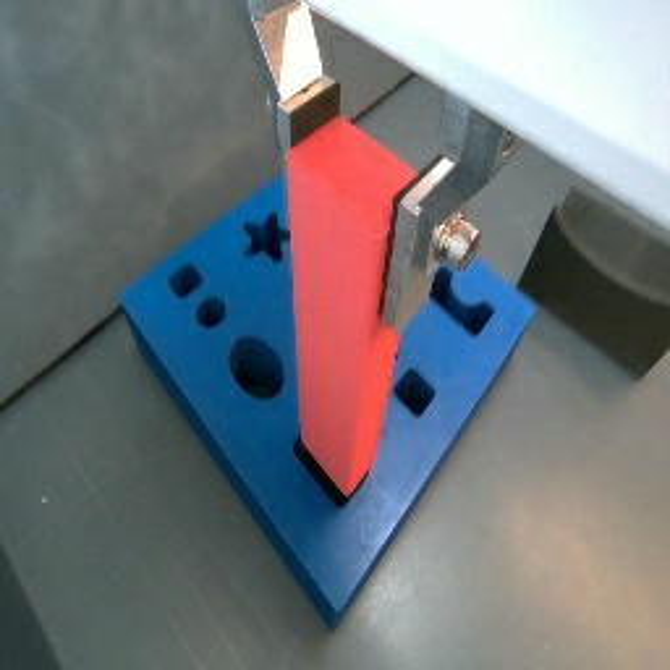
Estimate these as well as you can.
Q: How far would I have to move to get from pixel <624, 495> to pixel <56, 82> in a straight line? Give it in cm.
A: About 49.5 cm.
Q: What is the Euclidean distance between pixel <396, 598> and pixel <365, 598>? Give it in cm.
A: About 2.0 cm.
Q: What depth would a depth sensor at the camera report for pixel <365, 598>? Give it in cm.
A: About 26.0 cm.
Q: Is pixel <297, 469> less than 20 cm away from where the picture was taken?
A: No.
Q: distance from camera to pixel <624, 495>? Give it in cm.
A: About 30.0 cm.
